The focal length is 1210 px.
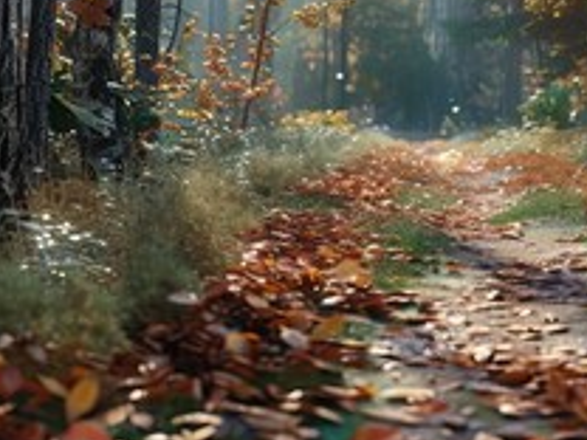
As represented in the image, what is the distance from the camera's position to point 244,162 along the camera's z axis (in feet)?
36.5

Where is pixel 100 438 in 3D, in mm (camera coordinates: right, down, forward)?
(-466, 536, 3096)

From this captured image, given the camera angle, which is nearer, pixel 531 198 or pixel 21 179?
pixel 21 179

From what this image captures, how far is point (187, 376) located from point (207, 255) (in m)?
1.58

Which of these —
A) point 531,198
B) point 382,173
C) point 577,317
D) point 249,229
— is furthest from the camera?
point 382,173

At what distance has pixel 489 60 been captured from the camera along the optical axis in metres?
52.0

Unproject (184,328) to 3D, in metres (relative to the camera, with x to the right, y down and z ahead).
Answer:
(-0.37, 0.37, 4.30)

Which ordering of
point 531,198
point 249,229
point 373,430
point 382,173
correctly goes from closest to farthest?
point 373,430
point 249,229
point 531,198
point 382,173

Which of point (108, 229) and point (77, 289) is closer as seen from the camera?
point (77, 289)

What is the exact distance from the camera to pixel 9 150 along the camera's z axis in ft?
18.5

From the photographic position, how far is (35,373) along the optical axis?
12.0ft

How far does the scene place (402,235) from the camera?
8222 millimetres

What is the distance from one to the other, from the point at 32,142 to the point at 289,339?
278 cm

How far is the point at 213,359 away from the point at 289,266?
2.02 meters

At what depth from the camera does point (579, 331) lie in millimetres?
5061

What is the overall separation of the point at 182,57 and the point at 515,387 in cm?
1134

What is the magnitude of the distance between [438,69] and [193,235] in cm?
4070

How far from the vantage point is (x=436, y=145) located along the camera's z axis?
3008 centimetres

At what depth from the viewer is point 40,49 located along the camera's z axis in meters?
6.68

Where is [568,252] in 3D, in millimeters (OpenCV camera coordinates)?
(1778, 213, 7734)

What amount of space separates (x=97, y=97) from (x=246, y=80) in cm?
898

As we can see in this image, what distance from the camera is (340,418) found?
146 inches
